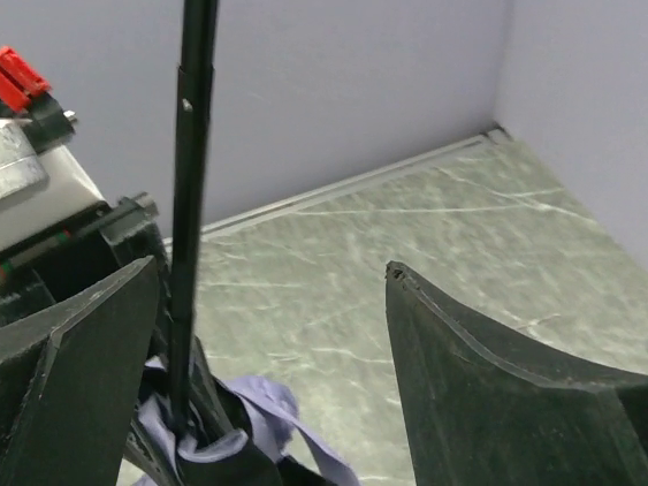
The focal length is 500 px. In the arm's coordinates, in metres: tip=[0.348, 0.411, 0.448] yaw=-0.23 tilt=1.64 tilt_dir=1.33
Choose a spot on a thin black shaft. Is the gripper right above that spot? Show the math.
Thin black shaft: at (196, 143)
Where the gripper would land: (336, 456)
Offset right in the picture ≈ -0.011 m
Offset up in the picture ≈ 0.012 m
Picture right, in the arm's axes = (cos(yaw), sin(yaw)) = (cos(-0.23), sin(-0.23)) = (0.974, -0.228)
Picture up, in the arm's axes = (-sin(yaw), cos(yaw)) = (0.228, 0.974)
Move = offset right * picture right + offset up * picture up = -0.011 * (0.974, -0.228) + 0.012 * (0.228, 0.974) = (-0.008, 0.014) m
Goal = tip + move = (0.348, 0.411) + (-0.008, 0.014) = (0.340, 0.425) m
Distance to move = sqrt((-0.008)^2 + 0.014^2) = 0.016 m
Lined up (within 0.02 m)? 0.016 < 0.02, so yes
